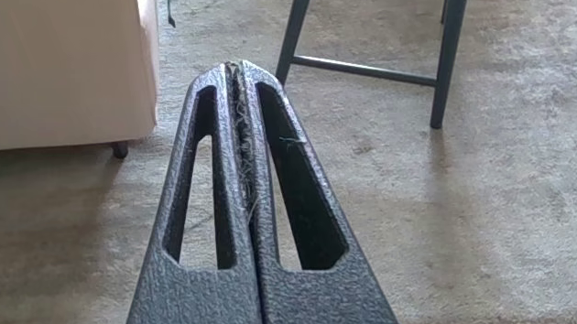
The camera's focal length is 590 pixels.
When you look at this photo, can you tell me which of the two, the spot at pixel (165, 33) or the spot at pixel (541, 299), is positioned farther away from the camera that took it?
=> The spot at pixel (165, 33)
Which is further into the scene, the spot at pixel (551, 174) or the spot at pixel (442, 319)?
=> The spot at pixel (551, 174)
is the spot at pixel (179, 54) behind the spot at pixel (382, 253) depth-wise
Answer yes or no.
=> Yes
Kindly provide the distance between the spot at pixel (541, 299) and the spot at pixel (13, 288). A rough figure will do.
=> 1.0 metres
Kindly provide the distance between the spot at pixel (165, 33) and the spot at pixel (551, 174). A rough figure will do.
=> 1.0 metres
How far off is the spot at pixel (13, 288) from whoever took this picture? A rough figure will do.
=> 1.1 metres
